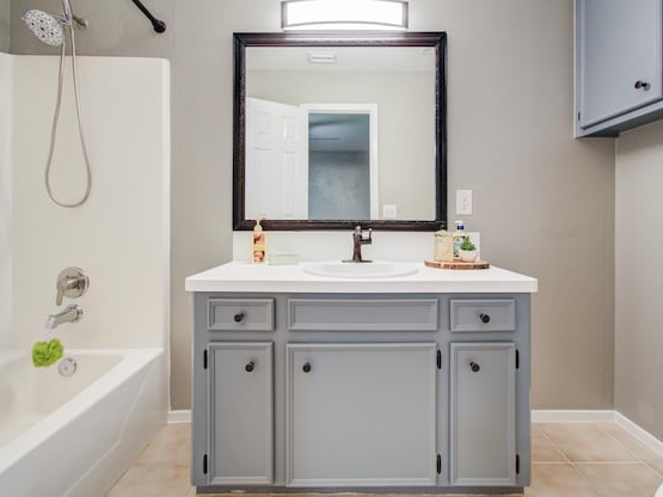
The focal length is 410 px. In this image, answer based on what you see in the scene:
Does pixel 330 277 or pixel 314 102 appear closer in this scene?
pixel 330 277

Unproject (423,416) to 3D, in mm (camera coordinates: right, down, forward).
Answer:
(318, 577, 1407)

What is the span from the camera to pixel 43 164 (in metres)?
1.94

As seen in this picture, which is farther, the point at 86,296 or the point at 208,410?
the point at 86,296

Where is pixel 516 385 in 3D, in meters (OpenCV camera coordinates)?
(0.64, 0.47, 1.39)

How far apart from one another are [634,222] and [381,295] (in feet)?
4.44

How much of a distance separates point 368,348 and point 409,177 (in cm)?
92

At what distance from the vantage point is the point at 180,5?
6.62 ft

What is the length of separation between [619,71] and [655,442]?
1590mm

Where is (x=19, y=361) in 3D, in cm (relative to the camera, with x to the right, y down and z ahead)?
(-132, 48, 180)

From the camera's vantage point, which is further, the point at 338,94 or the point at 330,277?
the point at 338,94

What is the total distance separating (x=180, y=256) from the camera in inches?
80.3

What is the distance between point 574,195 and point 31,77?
2.60m

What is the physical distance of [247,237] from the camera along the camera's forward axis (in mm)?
2022

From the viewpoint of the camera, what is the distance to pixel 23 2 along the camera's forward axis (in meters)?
2.03

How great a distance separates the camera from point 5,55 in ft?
6.23

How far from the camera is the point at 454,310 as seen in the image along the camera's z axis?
4.57 feet

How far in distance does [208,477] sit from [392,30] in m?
2.02

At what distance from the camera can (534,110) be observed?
198 cm

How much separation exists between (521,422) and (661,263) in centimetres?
98

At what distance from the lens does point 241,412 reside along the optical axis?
1425 mm
